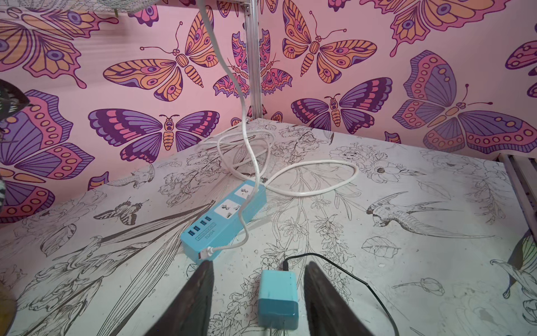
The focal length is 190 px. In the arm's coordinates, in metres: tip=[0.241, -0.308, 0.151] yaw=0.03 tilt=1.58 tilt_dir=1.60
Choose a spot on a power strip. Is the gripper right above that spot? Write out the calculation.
Power strip: at (213, 231)
Going straight down, the gripper lands: below the picture
Gap right in the picture ≈ -0.074 m
Gap up in the picture ≈ 0.139 m
Picture right, in the arm's axes = (cos(yaw), sin(yaw)) = (cos(0.03), sin(0.03)) = (1.000, 0.030)
Picture up, in the arm's axes = (-sin(yaw), cos(yaw)) = (-0.030, 1.000)
Move = gap right × picture right + gap up × picture up = -0.074 × (1.000, 0.030) + 0.139 × (-0.030, 1.000) = (-0.078, 0.137) m
New position = tip + move = (0.241, -0.308) + (-0.078, 0.137) = (0.163, -0.171) m
Length of the move = √((-0.078)² + 0.137²) = 0.158 m
Lined up (within 0.02 m)? 0.158 ≥ 0.02, so no
